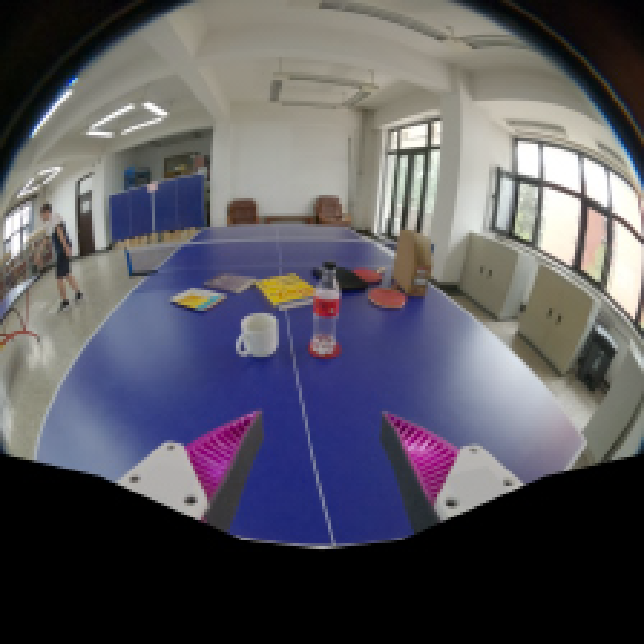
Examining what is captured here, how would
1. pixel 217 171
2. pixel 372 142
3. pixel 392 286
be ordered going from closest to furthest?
pixel 392 286
pixel 217 171
pixel 372 142

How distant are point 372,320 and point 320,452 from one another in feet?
1.739

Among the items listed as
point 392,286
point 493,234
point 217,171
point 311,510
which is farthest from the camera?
point 217,171

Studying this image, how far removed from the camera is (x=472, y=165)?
7.879ft

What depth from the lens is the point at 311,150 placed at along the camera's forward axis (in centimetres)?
535.2

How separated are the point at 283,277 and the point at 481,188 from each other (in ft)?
10.743

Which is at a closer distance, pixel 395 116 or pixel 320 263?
pixel 320 263

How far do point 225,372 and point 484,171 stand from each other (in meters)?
3.849

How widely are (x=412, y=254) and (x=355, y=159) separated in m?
6.174

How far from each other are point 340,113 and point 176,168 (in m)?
5.641

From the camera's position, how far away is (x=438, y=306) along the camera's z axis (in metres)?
1.003

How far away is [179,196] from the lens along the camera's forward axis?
4934mm

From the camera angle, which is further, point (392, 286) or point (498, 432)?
point (392, 286)

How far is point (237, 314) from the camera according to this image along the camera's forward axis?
827mm

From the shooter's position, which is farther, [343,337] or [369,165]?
[369,165]

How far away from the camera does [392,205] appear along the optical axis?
532.6 centimetres

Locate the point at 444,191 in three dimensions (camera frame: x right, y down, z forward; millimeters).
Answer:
(1688, -1803, 2846)

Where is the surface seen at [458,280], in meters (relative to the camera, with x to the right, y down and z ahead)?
(2.024, -0.609, 3.322)

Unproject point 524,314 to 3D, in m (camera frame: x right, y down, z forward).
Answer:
(2.376, -0.075, 2.226)

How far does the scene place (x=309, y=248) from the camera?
1661 mm

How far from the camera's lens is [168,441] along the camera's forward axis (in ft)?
1.238

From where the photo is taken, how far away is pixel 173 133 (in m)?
4.148

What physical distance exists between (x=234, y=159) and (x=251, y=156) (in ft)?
1.454
